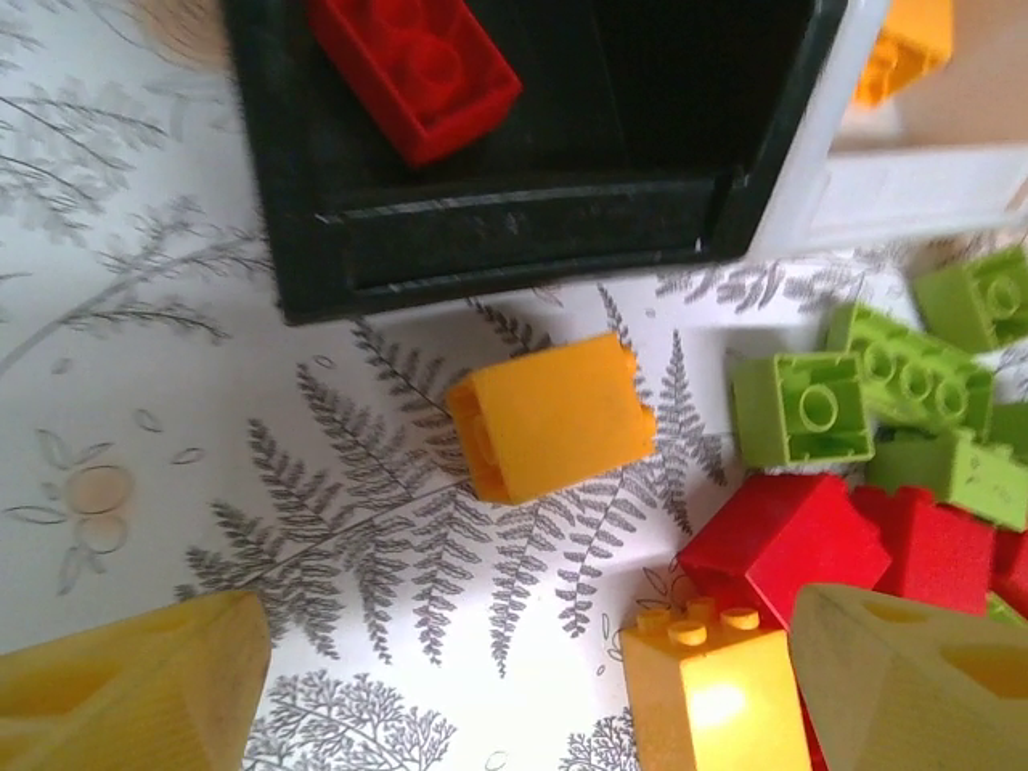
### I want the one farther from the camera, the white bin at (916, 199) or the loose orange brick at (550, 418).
the white bin

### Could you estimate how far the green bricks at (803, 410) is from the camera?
7.3 in

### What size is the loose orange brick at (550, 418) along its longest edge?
1.9 in

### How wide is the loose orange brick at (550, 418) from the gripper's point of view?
1.2 in

